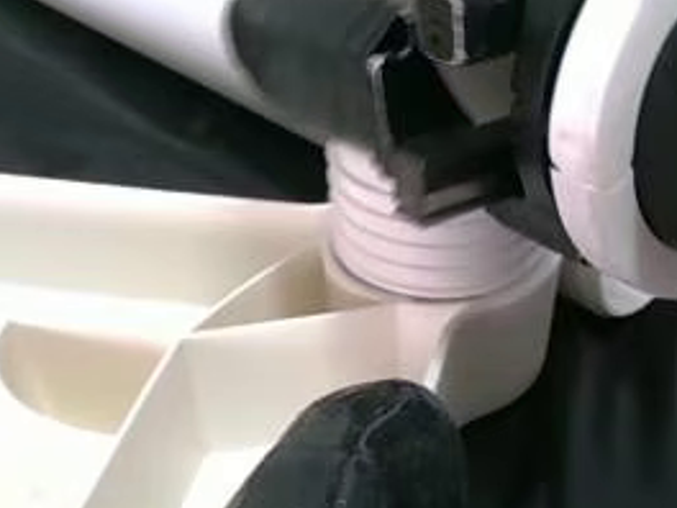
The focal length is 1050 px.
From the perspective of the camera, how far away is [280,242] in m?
0.253

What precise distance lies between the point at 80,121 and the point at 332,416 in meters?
0.310

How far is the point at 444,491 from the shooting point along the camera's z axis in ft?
0.301

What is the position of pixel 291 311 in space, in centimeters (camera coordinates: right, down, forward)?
(-1.0, 1.3, 24.3)

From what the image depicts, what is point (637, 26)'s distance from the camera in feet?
0.451

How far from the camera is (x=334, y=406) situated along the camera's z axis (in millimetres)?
89

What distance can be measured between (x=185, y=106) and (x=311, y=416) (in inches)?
12.10

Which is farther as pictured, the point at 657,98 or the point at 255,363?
the point at 255,363

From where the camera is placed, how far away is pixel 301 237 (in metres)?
0.251

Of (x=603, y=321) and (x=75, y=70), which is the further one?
(x=75, y=70)

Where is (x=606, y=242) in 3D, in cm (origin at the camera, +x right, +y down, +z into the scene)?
(3.9, -0.2, 15.0)

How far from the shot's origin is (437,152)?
169mm

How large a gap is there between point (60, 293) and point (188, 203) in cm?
4.1

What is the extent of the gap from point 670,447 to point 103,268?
0.478 feet

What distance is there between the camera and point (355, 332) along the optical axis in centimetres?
22.0

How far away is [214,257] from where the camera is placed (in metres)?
0.259

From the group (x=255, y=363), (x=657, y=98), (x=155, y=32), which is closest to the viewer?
(x=657, y=98)

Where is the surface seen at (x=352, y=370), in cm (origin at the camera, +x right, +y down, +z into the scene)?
(0.3, 2.4, 22.0)

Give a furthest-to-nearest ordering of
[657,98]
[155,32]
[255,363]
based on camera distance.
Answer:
[155,32], [255,363], [657,98]

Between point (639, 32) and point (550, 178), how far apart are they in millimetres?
28

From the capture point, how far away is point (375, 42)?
0.169m

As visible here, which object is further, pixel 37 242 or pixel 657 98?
pixel 37 242

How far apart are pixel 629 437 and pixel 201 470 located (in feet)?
0.348
